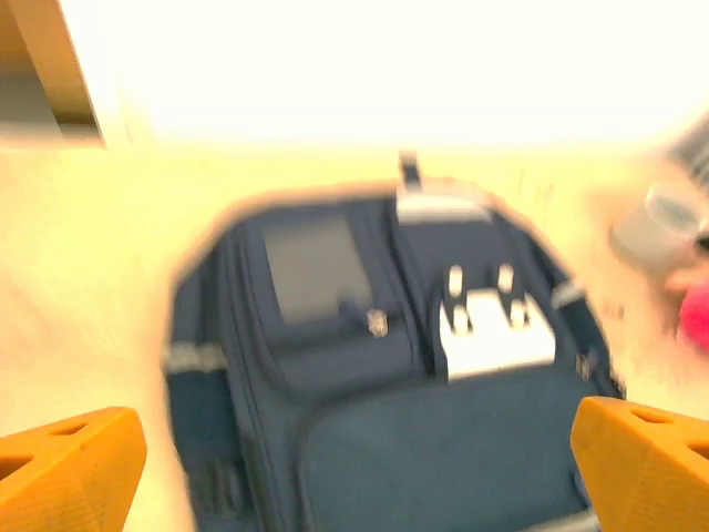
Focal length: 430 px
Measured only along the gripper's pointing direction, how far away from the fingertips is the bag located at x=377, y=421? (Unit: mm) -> 149 mm more.
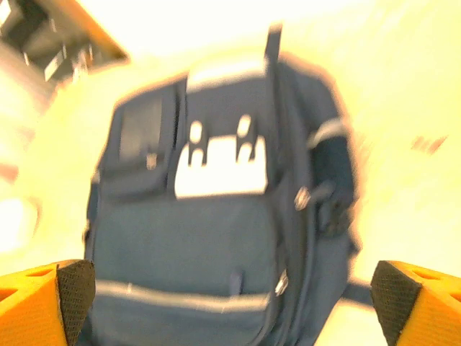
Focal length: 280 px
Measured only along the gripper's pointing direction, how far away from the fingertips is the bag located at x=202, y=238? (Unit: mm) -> 168 mm more.
